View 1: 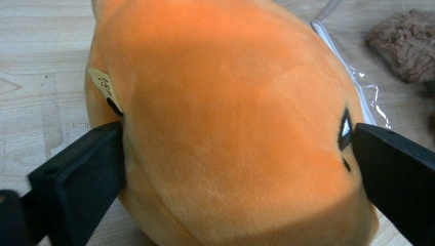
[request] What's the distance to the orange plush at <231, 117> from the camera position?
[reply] 64 mm
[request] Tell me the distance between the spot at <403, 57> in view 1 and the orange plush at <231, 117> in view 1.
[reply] 261 mm
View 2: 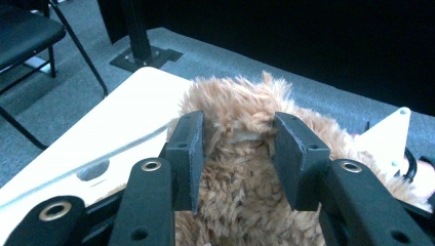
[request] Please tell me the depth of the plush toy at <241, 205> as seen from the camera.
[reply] 105 mm
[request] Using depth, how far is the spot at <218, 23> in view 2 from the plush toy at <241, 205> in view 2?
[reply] 1314 mm
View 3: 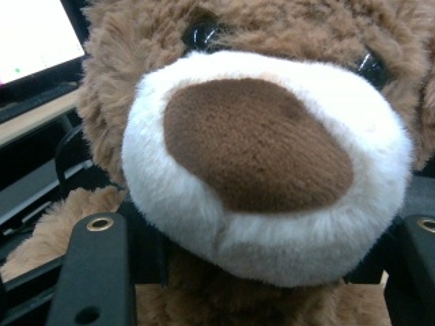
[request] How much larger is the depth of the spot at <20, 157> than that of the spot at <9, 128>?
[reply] 415 mm
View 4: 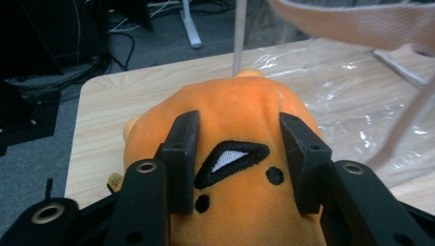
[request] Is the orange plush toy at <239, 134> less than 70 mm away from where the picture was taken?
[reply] no
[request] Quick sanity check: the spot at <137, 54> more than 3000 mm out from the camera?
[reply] no
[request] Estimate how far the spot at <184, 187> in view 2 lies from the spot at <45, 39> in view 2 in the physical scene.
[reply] 1056 mm
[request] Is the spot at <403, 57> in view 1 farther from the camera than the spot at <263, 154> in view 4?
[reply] yes
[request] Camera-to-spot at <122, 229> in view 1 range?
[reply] 125 mm
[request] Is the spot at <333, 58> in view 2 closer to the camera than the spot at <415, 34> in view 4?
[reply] no
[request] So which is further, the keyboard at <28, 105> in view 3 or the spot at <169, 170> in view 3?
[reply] the keyboard at <28, 105> in view 3
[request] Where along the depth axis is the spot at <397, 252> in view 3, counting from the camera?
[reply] 73 mm
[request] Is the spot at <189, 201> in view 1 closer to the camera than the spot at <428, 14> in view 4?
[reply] yes
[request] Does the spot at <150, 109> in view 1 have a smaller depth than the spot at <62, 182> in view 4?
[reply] yes
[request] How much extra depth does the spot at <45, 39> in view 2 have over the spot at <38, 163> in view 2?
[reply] 503 mm
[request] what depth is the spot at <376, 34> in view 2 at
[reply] 979 mm
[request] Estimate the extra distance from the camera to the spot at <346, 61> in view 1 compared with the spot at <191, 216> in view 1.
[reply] 180 mm
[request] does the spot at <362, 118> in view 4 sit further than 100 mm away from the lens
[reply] yes
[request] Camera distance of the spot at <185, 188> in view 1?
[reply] 62 mm
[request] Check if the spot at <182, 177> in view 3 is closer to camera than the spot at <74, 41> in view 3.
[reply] yes
